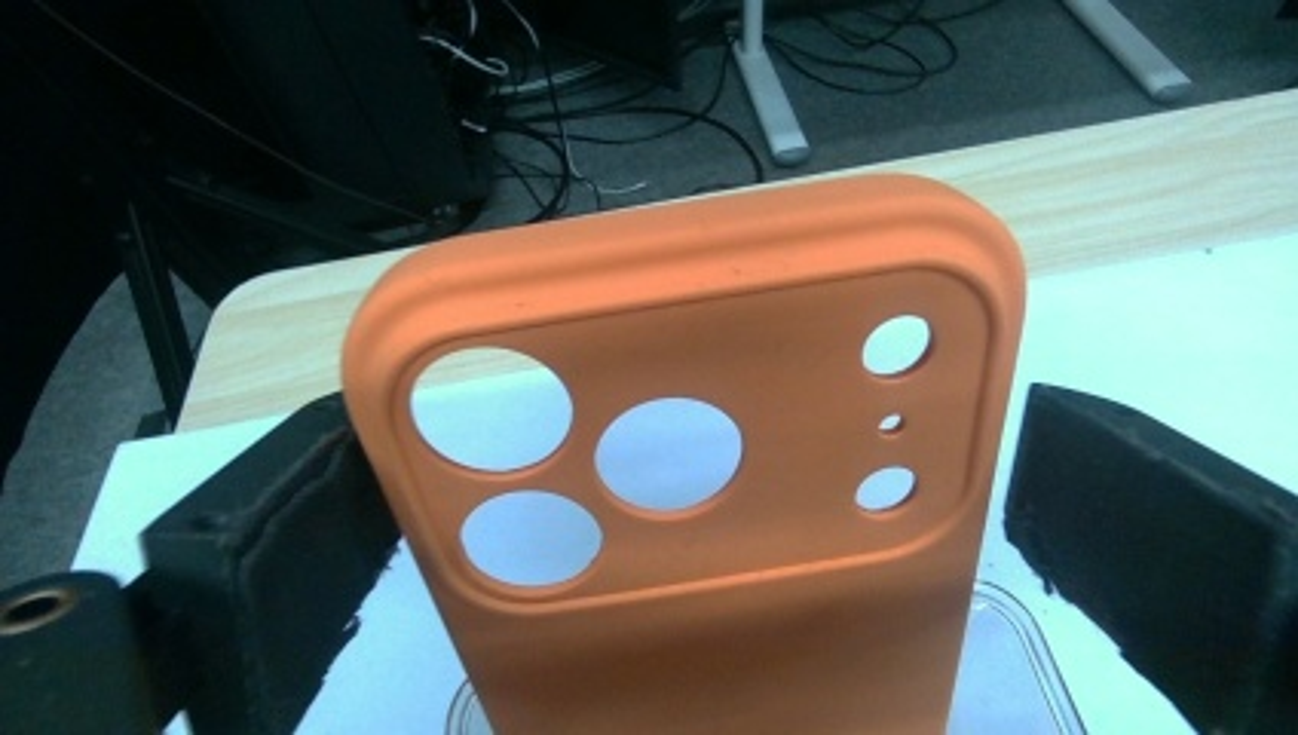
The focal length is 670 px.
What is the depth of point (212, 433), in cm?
24.1
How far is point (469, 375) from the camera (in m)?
0.247
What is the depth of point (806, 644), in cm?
9.2
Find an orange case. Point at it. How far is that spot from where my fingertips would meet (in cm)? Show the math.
Where the fingertips would meet: pixel (705, 412), depth ≈ 11.4 cm
Orange case: pixel (760, 617), depth ≈ 8.8 cm
Forward = object depth - fingertip depth = 8.8 - 11.4 = -2.6 cm
Right of the fingertips ≈ 0.5 cm
Down from the fingertips ≈ 2.6 cm
Total distance = √(forward² + right² + down²) = √((-2.6)² + 0.5² + 2.6²) = 3.7 cm
